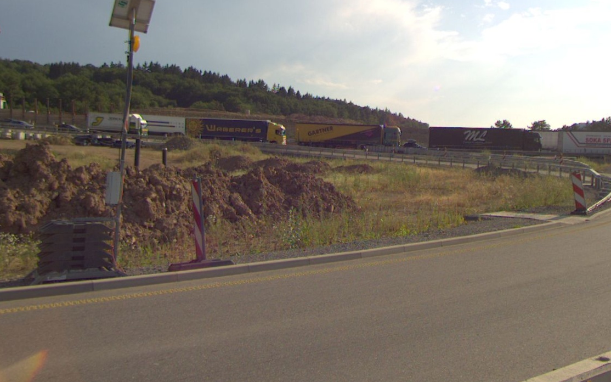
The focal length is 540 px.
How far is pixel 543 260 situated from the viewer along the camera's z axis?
322 inches

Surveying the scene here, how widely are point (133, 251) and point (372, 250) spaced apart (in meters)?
4.52

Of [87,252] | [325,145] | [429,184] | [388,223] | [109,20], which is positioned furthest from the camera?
[325,145]

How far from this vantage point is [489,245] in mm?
9590

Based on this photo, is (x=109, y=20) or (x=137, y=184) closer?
(x=109, y=20)

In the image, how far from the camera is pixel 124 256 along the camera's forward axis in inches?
384

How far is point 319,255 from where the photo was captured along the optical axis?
26.9ft

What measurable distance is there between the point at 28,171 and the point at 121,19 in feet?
18.9

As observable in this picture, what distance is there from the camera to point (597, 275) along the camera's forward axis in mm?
7136

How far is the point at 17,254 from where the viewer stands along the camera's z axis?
381 inches

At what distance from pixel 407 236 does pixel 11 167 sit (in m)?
8.46

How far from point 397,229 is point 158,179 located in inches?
218

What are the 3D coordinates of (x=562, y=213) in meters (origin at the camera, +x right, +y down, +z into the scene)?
(7.41, 0.63, 15.33)

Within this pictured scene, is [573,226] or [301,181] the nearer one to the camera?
[573,226]

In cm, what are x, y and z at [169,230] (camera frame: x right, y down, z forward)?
(-277, 76, 1121)

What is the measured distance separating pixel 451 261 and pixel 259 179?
8.71m

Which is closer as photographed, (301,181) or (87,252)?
(87,252)

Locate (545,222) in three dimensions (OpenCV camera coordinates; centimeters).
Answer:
(572, 72, 1271)

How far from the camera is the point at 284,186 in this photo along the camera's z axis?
55.6ft

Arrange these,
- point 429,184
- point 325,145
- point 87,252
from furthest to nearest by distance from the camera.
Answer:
point 325,145
point 429,184
point 87,252

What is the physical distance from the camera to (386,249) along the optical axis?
9006 millimetres

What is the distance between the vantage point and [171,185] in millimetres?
12603

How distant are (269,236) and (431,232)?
11.5 feet
